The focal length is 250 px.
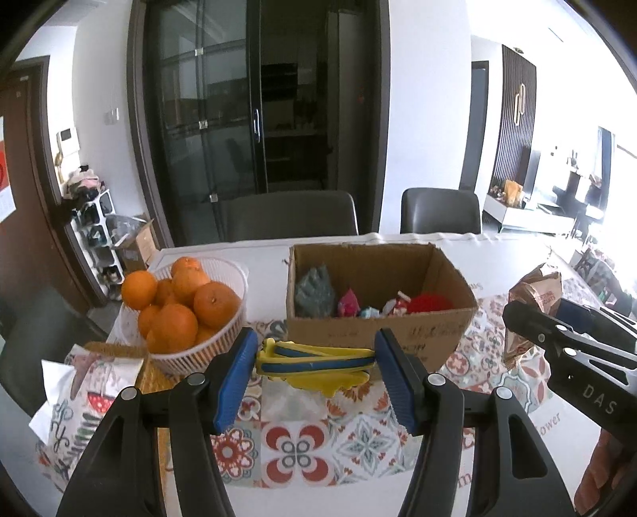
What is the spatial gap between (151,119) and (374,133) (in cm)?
143.5

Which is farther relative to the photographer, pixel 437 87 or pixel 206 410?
pixel 437 87

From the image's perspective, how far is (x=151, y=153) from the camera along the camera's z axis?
1195 mm

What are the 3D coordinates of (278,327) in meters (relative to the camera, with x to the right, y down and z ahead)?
(-0.067, 0.102, 0.429)

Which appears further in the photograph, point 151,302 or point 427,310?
point 151,302

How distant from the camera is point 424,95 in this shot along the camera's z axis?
1076 millimetres

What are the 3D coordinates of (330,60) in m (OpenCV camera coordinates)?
(0.091, -1.320, 1.115)

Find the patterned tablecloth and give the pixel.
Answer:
(295, 449)

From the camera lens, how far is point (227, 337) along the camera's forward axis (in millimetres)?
346

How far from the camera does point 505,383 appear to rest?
297 mm

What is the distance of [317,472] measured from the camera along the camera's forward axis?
0.23 meters

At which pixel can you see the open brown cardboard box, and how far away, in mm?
[372, 325], 250 mm

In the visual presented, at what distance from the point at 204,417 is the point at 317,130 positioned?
3.32 m

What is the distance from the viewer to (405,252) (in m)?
0.37

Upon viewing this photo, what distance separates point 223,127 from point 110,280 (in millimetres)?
1397

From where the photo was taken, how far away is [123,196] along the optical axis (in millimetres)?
1248

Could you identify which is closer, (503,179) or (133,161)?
(133,161)

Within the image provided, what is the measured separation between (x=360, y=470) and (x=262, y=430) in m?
0.14

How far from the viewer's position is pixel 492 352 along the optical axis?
35.4 centimetres
